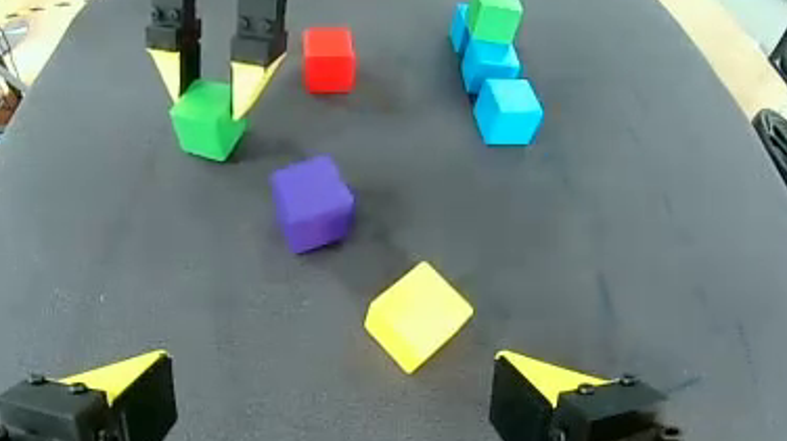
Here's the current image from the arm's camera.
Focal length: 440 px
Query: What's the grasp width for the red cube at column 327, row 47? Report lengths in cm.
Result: ~3.1 centimeters
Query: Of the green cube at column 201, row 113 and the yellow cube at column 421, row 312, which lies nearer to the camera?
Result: The yellow cube
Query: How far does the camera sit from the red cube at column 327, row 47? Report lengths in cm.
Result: ~25.6 centimeters
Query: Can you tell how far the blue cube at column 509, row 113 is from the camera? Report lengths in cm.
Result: ~23.7 centimeters
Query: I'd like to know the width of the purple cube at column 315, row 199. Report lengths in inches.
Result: ~1.3 inches
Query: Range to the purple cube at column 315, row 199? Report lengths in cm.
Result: ~19.2 centimeters
